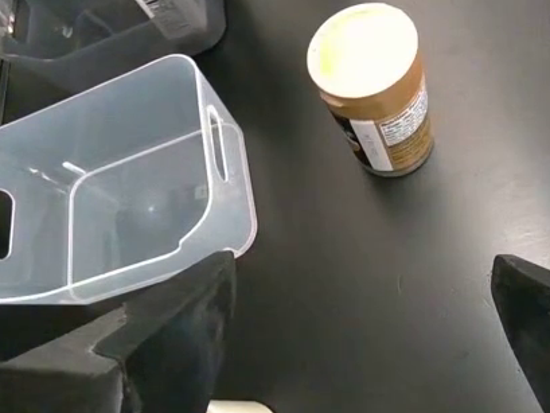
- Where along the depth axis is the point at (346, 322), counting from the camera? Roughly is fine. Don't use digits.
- Twelve inches.
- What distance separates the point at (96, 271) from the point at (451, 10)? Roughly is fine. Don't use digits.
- Fifteen inches.
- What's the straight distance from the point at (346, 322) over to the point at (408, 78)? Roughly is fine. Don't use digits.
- Seven inches.
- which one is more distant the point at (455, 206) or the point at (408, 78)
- The point at (455, 206).
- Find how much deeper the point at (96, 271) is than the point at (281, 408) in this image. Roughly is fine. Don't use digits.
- Four inches.
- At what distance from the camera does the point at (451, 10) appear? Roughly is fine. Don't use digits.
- Thirteen inches.
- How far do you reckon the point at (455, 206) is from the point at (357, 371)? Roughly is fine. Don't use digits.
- Five inches.
